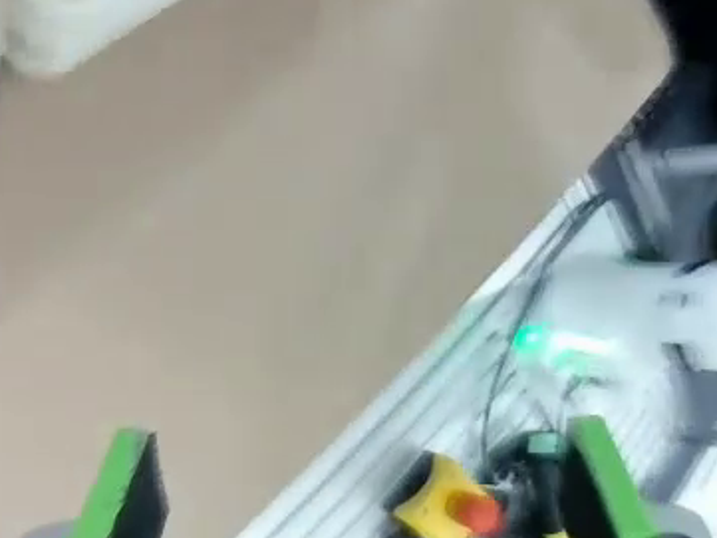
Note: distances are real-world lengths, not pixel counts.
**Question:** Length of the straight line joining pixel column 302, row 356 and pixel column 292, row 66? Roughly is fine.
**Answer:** 20 centimetres.

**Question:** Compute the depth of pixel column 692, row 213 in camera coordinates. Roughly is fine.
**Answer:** 207 centimetres.

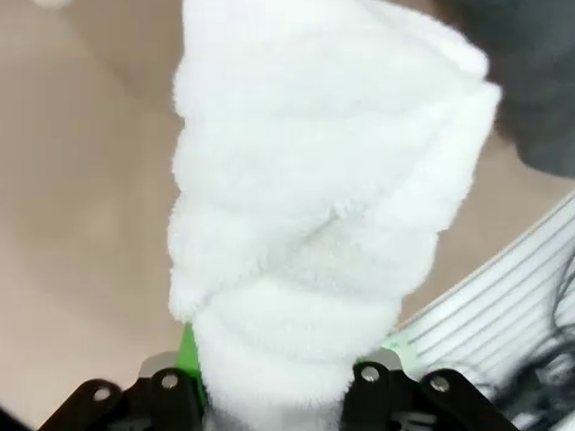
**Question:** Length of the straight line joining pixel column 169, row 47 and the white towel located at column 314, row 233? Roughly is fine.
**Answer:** 19 centimetres.

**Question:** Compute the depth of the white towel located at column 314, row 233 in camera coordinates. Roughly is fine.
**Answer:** 9 centimetres.

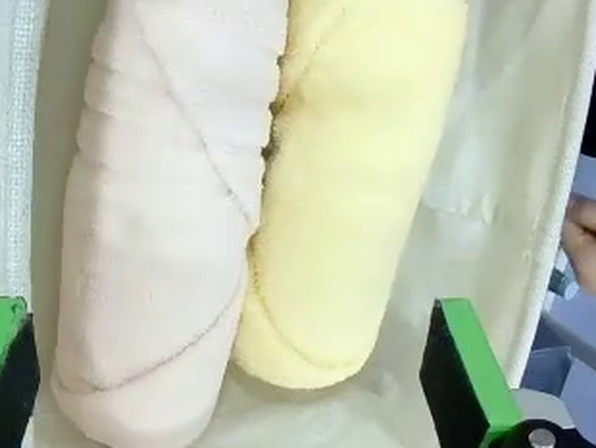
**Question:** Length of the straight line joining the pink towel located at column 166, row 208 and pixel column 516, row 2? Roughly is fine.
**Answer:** 17 centimetres.

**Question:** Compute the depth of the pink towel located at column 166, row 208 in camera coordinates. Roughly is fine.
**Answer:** 26 centimetres.

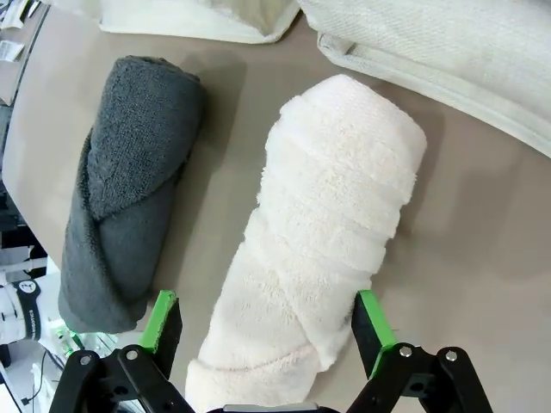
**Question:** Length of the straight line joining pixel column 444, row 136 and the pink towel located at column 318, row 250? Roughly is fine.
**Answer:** 10 centimetres.

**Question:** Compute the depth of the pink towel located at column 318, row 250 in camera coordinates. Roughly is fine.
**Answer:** 13 centimetres.

